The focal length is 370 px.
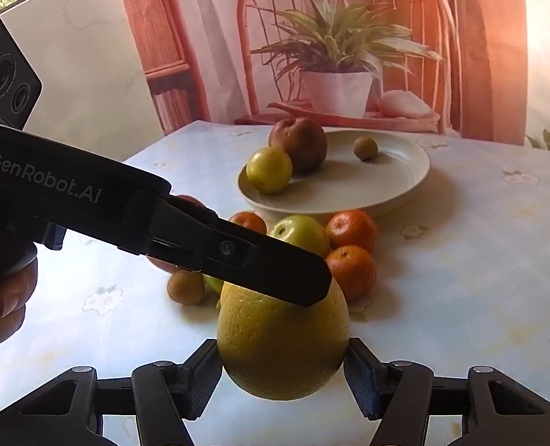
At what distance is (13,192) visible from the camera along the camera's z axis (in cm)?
7.6

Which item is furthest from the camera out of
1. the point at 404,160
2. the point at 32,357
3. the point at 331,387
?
the point at 404,160

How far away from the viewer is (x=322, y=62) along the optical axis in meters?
0.609

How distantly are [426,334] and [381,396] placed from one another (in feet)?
0.457

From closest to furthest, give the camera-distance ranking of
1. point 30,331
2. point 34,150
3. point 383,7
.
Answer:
1. point 34,150
2. point 30,331
3. point 383,7

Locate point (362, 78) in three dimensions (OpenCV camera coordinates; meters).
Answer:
(0.144, -0.245, 0.586)

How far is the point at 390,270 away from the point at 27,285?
22.9 centimetres

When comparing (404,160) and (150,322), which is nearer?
(150,322)

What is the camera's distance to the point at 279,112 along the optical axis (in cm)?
73.3

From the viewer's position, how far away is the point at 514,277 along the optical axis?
0.226 meters

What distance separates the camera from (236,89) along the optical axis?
29.69 inches

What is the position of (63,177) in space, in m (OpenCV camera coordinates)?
(-0.049, -0.012, 0.077)

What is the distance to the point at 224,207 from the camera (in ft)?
1.288

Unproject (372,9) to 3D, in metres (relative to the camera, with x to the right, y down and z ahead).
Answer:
(0.149, -0.340, 0.504)

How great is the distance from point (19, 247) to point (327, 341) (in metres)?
0.111

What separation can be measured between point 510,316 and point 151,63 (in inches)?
35.10

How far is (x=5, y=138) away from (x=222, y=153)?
471mm

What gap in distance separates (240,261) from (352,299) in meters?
0.146

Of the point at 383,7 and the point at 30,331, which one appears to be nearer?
the point at 30,331

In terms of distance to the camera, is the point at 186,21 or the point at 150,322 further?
the point at 186,21

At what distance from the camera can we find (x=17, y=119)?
152 mm

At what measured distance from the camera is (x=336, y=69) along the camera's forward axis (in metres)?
0.603

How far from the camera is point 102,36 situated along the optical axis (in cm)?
92.7
